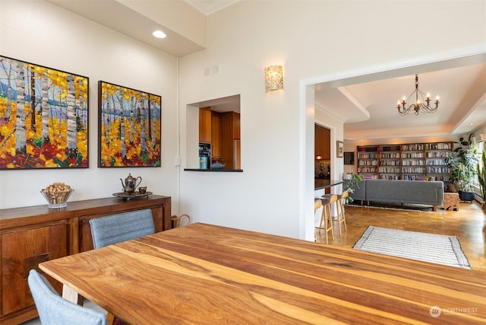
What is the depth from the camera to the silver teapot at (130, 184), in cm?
270.1
